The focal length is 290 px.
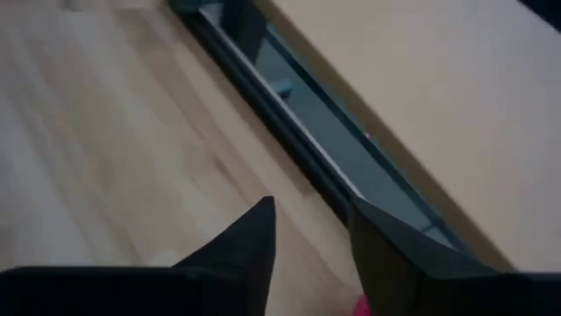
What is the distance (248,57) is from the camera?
0.337 meters

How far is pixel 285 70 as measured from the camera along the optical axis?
34.3 cm

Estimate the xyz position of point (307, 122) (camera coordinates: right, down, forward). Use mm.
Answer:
(26, -39, 302)

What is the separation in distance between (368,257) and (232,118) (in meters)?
0.232

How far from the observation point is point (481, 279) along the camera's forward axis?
0.043m

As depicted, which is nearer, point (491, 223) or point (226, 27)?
point (491, 223)

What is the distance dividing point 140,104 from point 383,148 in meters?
0.252

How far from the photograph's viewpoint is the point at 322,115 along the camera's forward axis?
31.6cm

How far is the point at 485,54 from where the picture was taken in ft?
1.549

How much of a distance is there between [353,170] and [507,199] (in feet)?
0.553

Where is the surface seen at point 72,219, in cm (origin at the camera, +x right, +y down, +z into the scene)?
(-15.0, 4.3, 20.1)

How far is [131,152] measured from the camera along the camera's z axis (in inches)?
9.46

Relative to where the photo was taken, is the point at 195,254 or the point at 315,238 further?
the point at 315,238

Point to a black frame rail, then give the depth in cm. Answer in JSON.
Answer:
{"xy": [289, 140], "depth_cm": 28.5}

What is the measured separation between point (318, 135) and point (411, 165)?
0.336 feet

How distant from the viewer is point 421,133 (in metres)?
0.312

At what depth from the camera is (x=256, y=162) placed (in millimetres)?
272
